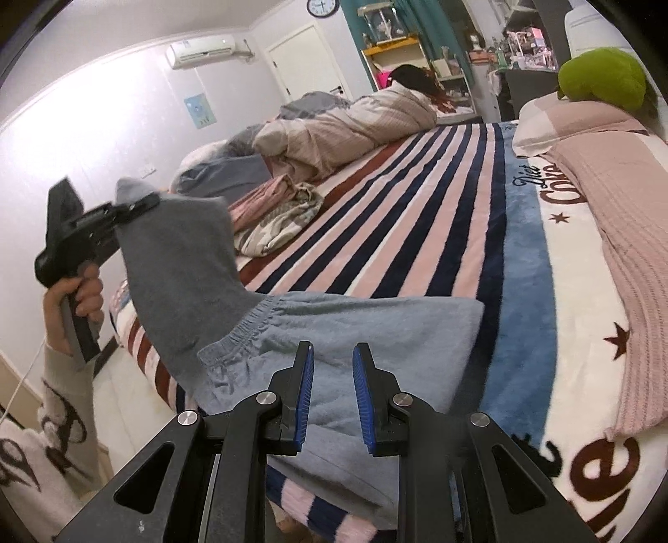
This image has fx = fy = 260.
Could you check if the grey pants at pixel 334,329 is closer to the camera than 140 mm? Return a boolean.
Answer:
false
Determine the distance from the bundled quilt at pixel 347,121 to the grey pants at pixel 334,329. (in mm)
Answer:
roughly 865 mm
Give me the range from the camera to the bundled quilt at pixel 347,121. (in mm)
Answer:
roughly 825 mm
